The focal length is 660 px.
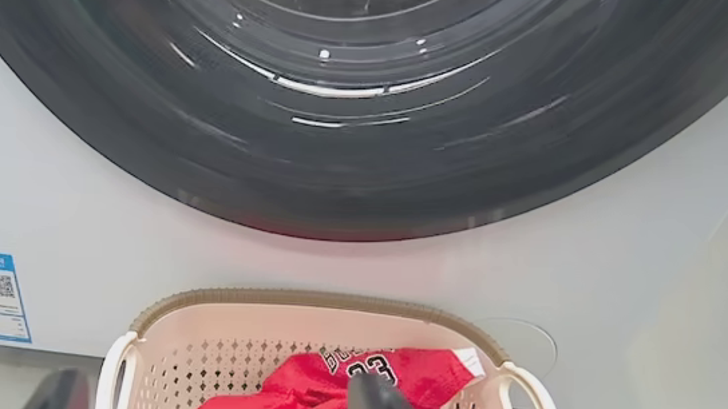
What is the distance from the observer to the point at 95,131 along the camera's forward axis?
0.389 m

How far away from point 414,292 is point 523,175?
144 millimetres

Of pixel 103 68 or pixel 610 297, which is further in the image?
pixel 610 297

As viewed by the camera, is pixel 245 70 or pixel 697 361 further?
pixel 697 361

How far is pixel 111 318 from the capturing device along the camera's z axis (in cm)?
51.5

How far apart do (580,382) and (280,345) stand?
0.269 m

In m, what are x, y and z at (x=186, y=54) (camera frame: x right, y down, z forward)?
(-0.104, -0.088, 0.392)

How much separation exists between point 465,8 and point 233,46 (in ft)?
0.458

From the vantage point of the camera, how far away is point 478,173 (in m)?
0.413

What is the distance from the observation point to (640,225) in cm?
49.7

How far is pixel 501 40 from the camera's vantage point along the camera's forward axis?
0.421 m

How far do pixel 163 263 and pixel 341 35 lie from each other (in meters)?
0.208

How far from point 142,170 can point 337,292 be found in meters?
0.186

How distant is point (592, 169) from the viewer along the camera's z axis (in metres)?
0.414

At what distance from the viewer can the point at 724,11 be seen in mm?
376

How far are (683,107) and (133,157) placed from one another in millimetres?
310

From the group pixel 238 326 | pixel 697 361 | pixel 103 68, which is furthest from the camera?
pixel 697 361

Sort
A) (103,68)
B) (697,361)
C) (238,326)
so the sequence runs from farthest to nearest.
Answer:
(697,361) > (238,326) > (103,68)

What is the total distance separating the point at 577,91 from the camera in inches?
15.63

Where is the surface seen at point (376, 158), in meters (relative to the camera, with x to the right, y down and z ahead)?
(0.007, -0.026, 0.411)

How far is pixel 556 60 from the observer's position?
399 millimetres

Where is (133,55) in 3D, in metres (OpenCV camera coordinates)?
(-0.133, -0.087, 0.379)
